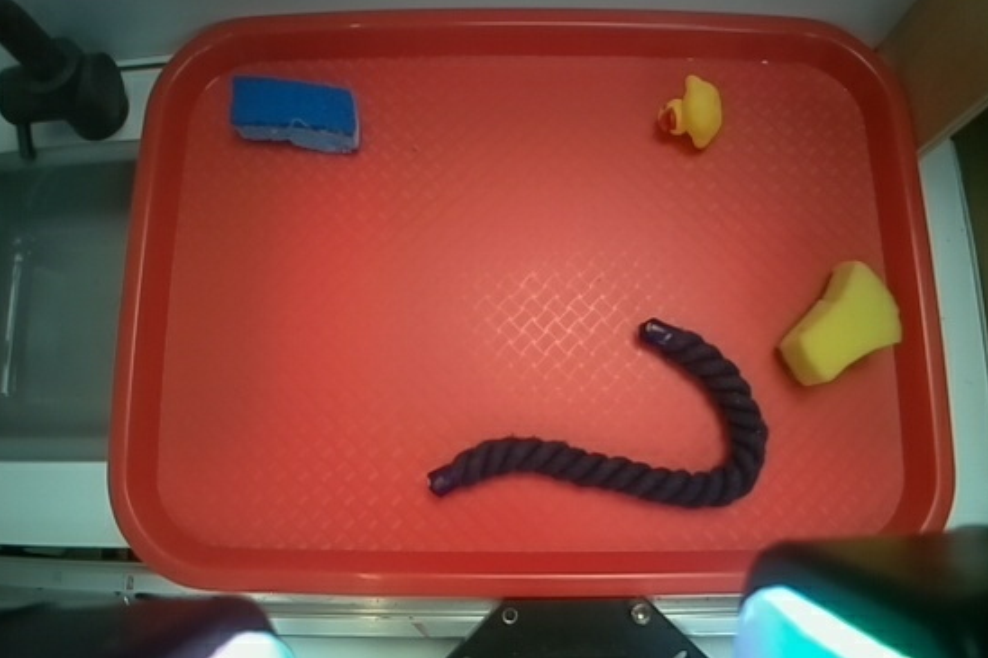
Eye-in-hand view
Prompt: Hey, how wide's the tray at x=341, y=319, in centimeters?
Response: roughly 41.1 centimeters

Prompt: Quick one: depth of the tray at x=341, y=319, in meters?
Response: roughly 0.302 meters

